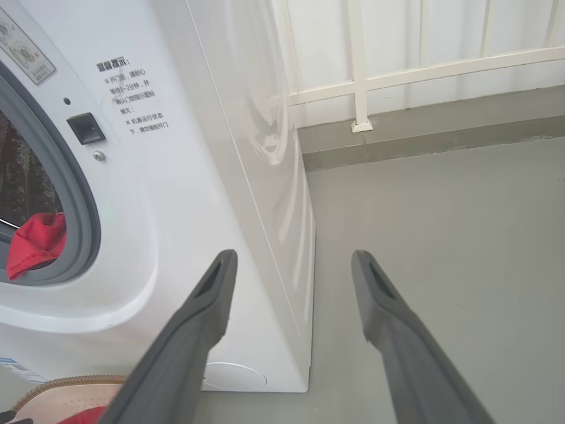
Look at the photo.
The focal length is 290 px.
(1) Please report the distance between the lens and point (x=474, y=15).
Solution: about 769 mm
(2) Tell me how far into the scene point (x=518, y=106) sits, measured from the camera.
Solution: about 889 mm
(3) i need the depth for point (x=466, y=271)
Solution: about 553 mm
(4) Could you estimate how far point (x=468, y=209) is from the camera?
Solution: about 691 mm
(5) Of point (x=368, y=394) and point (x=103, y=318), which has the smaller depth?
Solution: point (x=103, y=318)
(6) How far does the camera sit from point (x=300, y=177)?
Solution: about 581 mm
